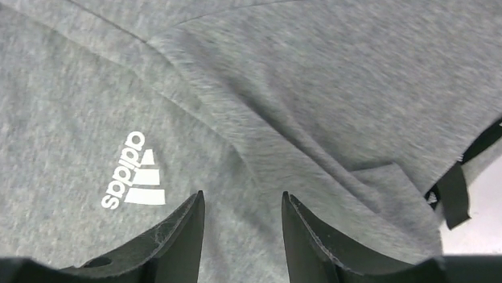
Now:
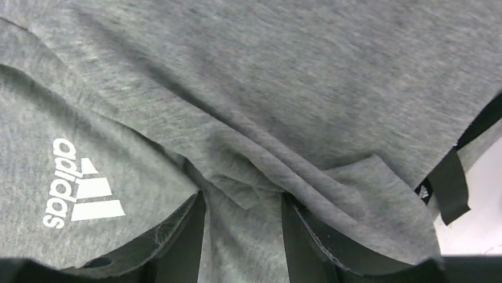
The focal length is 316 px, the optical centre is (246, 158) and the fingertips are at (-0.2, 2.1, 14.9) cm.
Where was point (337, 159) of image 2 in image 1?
[363, 163]
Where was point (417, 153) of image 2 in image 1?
[428, 162]
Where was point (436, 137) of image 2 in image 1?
[444, 150]
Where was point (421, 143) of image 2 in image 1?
[432, 154]
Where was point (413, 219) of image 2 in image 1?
[422, 220]
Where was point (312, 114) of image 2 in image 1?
[348, 124]
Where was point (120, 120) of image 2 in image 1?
[198, 115]
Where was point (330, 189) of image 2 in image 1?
[353, 186]
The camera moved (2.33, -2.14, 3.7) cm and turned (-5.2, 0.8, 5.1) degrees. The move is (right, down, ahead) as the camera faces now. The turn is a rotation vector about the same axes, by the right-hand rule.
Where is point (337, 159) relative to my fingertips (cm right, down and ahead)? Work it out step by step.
In image 1: (363, 163)
Lens distortion: small
Corrected for the turn = (363, 163) rotated by (5.2, -0.8, -5.1) degrees = (357, 124)
Disparity in y = 124 − 159 = -35 px
Pixels from centre = 124 − 158 = -34 px
Depth = (focal length × move down − pixels from centre × move ahead) / disparity = (316 × (-2.14) − (-34) × 3.7) / (-35) = (-676.24 − (-125.8)) / (-35) = -550.44 / (-35) = 15.7 cm
Right of the camera = (x − centre x) × depth / focal length = (337 − 246) × 15.7 / 316 = 4.5 cm
Down from the camera = (y − centre y) × depth / focal length = (159 − 158) × 15.7 / 316 = 0.0 cm
Offset = (right, down, depth) − fingertips = (4.5, 0.0, 15.7) − (-0.2, 2.1, 14.9) = (4.7, -2.1, 0.8) cm
Between the fingers? no
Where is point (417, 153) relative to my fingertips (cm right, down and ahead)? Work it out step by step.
In image 1: (428, 162)
Lens distortion: small
Corrected for the turn = (428, 162) rotated by (5.2, -0.8, -5.1) degrees = (421, 117)
Disparity in y = 117 − 153 = -36 px
Pixels from centre = 117 − 158 = -41 px
Depth = (focal length × move down − pixels from centre × move ahead) / disparity = (316 × (-2.14) − (-41) × 3.7) / (-36) = (-676.24 − (-151.7)) / (-36) = -524.54 / (-36) = 14.6 cm
Right of the camera = (x − centre x) × depth / focal length = (417 − 246) × 14.6 / 316 = 7.9 cm
Down from the camera = (y − centre y) × depth / focal length = (153 − 158) × 14.6 / 316 = -0.2 cm
Offset = (right, down, depth) − fingertips = (7.9, -0.2, 14.6) − (-0.2, 2.1, 14.9) = (8.1, -2.3, -0.3) cm
Between the fingers? no
